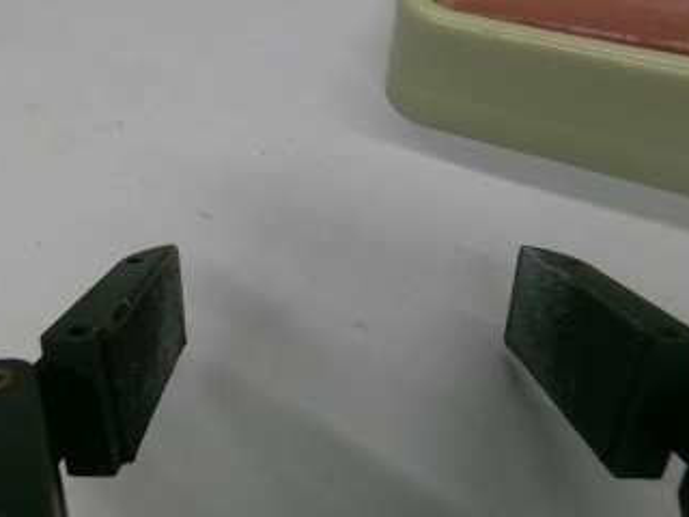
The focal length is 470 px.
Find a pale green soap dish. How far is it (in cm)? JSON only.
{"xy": [649, 115], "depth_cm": 11.0}
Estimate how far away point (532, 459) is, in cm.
9.5
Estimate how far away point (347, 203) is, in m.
0.131
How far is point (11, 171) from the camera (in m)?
0.152
